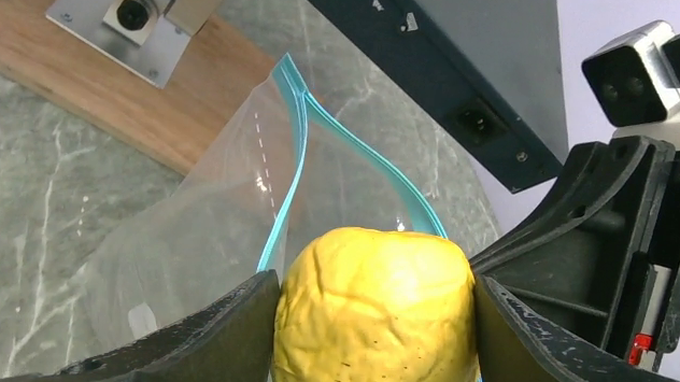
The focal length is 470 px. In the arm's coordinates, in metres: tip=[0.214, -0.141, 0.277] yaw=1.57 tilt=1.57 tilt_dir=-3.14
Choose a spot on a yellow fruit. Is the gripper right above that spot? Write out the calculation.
Yellow fruit: at (374, 362)
Where the gripper would land: (378, 284)
Offset right in the image ~ -0.011 m
Offset up in the image ~ -0.033 m
Image right, in the arm's axes = (cos(yaw), sin(yaw)) = (cos(1.57), sin(1.57)) = (0.001, 1.000)
Image up, in the arm's axes = (-sin(yaw), cos(yaw)) = (-1.000, 0.001)
Move = offset right * image right + offset up * image up = -0.011 * (0.001, 1.000) + (-0.033) * (-1.000, 0.001) = (0.033, -0.011) m
Goal = tip + move = (0.214, -0.141) + (0.033, -0.011) = (0.247, -0.152) m
Length of the move = sqrt(0.033**2 + (-0.011)**2) = 0.035 m
Lined up (within 0.02 m)? 0.035 >= 0.02, so no
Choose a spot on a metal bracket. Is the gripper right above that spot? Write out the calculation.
Metal bracket: at (138, 14)
Where the gripper would land: (378, 284)
Offset right in the image ~ -0.111 m
Offset up in the image ~ 0.306 m
Image right, in the arm's axes = (cos(yaw), sin(yaw)) = (cos(1.57), sin(1.57)) = (0.001, 1.000)
Image up, in the arm's axes = (-sin(yaw), cos(yaw)) = (-1.000, 0.001)
Move = offset right * image right + offset up * image up = -0.111 * (0.001, 1.000) + 0.306 * (-1.000, 0.001) = (-0.306, -0.111) m
Goal = tip + move = (0.214, -0.141) + (-0.306, -0.111) = (-0.092, -0.252) m
Length of the move = sqrt((-0.306)**2 + (-0.111)**2) = 0.326 m
Lined up (within 0.02 m)? 0.326 >= 0.02, so no
